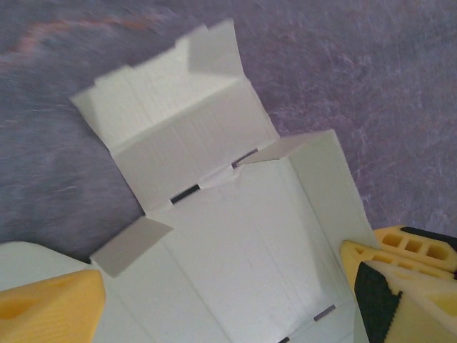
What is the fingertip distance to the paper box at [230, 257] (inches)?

4.2 inches

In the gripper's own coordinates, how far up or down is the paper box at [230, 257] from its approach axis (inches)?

down: 2.7 inches

